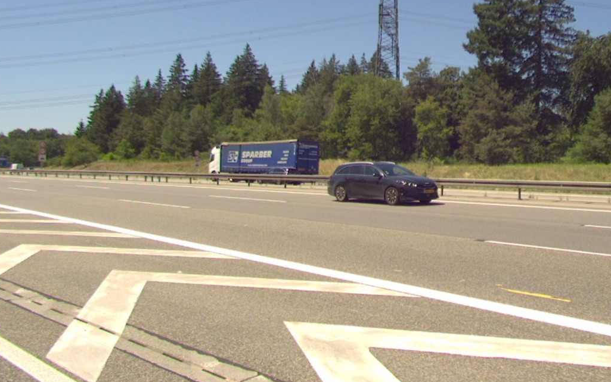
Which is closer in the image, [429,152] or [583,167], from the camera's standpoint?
[583,167]

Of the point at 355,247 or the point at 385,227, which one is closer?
the point at 355,247

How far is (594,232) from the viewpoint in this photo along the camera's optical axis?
12462 millimetres

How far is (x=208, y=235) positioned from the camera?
46.0 feet

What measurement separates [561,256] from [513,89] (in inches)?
2750

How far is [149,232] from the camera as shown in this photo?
15449 millimetres

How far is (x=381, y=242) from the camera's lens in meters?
11.7

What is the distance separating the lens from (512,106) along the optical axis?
2927 inches

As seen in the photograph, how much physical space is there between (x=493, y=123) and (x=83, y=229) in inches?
2409

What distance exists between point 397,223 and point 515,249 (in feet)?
19.4

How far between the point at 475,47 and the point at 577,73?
1350 centimetres

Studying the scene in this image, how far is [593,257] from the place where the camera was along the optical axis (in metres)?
8.87

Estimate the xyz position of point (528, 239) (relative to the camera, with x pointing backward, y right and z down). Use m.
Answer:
(-11.53, 4.49, 0.96)

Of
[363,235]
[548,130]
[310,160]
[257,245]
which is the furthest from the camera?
[548,130]

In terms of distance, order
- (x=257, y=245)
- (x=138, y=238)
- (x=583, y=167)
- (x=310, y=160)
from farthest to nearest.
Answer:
(x=583, y=167)
(x=310, y=160)
(x=138, y=238)
(x=257, y=245)

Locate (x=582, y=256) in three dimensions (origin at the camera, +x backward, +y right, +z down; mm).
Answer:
(-8995, 4404, 1036)

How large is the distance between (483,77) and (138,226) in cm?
6585

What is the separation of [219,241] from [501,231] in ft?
20.2

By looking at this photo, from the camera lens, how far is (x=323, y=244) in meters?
11.6

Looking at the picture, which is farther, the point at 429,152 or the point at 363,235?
the point at 429,152

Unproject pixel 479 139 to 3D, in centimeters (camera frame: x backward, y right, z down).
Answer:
(-7218, 2190, -629)

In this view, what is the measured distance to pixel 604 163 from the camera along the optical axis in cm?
6040

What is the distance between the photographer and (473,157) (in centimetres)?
7373
